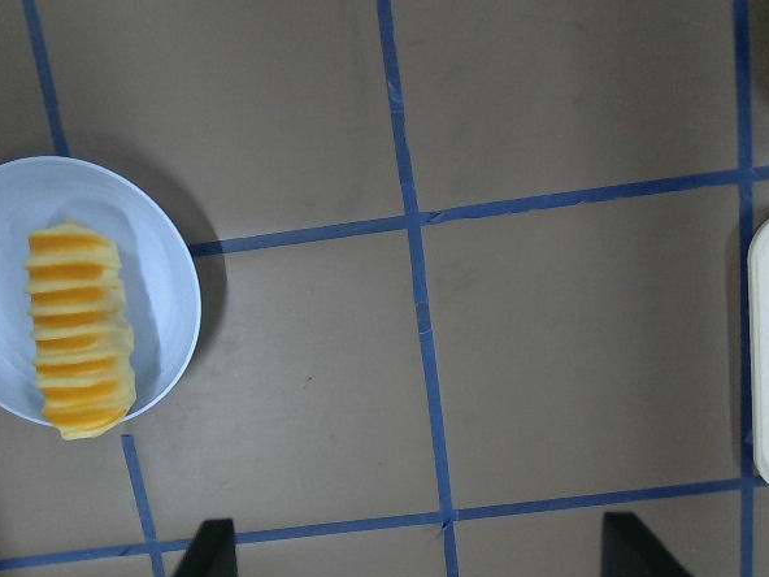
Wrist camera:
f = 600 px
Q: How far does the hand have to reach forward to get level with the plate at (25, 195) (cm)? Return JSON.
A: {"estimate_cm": 28.7}
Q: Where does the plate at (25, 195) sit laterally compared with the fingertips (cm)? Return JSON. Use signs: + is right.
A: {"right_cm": -26.1}
